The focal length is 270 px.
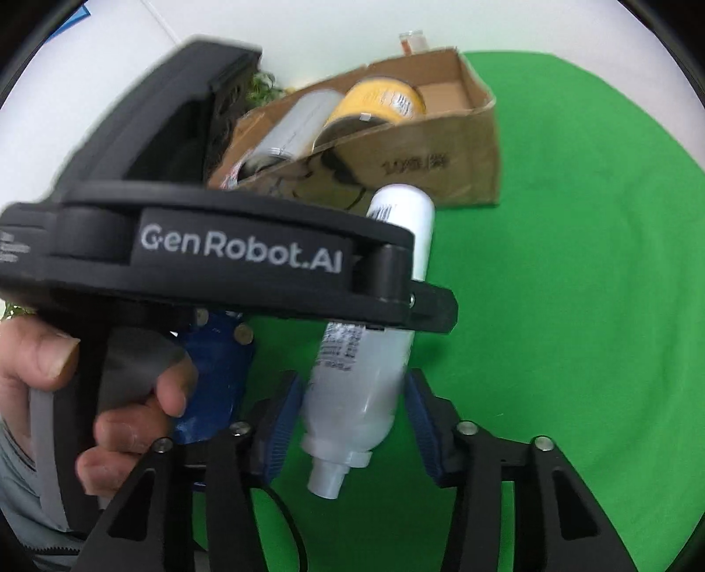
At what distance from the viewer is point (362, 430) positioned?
101 mm

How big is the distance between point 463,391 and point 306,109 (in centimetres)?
30.1

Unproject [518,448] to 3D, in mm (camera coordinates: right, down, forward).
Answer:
(54, 49, 66)

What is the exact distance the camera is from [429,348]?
15.3cm

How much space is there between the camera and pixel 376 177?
0.180m

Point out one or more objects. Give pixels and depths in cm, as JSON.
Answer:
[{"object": "box", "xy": [397, 150], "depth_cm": 15.6}]

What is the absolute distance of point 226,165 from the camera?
39.9 centimetres

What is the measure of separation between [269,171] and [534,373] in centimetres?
22.9

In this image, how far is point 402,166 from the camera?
16.7 cm

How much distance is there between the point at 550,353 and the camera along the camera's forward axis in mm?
120

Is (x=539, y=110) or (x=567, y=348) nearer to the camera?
(x=567, y=348)

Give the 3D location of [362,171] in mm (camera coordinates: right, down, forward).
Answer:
(7, -91, 177)

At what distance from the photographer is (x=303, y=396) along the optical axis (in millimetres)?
116

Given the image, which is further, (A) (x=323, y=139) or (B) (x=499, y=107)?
(B) (x=499, y=107)

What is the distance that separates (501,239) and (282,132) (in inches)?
8.53

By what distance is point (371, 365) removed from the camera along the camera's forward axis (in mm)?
110

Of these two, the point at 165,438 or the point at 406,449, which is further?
the point at 406,449

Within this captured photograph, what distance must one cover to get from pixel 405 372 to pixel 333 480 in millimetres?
60
